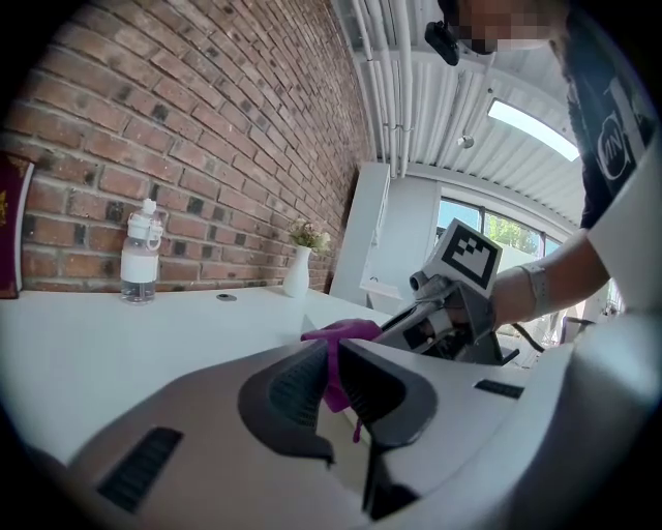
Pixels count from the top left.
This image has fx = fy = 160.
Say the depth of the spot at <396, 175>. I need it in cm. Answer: Depth: 231 centimeters.
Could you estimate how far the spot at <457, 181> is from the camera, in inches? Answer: About 79 inches from the camera.
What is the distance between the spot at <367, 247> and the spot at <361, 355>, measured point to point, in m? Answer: Approximately 1.26 meters.
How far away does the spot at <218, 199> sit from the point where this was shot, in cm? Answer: 38 centimeters, roughly.
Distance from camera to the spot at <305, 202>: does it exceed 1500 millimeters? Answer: Nope
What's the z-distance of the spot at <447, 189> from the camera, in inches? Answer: Depth: 87 inches.
